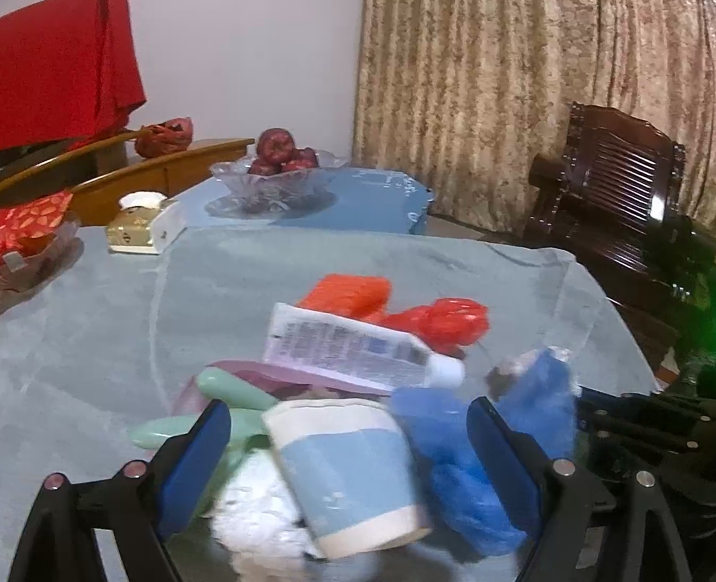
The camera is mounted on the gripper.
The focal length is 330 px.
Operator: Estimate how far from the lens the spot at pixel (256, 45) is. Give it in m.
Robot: 1.401 m
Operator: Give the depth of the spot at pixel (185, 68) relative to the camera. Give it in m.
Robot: 1.159 m
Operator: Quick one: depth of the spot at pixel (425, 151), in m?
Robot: 2.051 m
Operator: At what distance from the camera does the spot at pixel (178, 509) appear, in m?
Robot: 0.062 m
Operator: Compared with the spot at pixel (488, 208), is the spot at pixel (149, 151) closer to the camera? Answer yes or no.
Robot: Yes
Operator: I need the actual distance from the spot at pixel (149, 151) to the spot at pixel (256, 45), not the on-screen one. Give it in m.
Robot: 0.973 m
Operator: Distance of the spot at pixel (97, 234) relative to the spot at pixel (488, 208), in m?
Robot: 2.057 m
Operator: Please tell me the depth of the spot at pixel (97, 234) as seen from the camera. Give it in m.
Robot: 0.479 m
